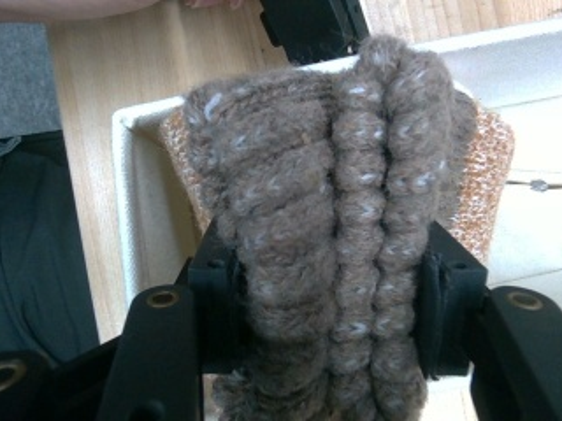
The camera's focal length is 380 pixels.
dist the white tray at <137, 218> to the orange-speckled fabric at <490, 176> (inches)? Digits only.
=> 4.4
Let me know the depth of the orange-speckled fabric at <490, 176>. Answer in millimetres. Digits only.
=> 120
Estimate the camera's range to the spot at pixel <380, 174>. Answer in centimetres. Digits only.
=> 8.1
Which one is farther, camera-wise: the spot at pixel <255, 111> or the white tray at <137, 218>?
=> white tray at <137, 218>
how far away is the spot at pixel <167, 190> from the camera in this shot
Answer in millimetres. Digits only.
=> 129
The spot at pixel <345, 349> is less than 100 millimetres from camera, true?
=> Yes
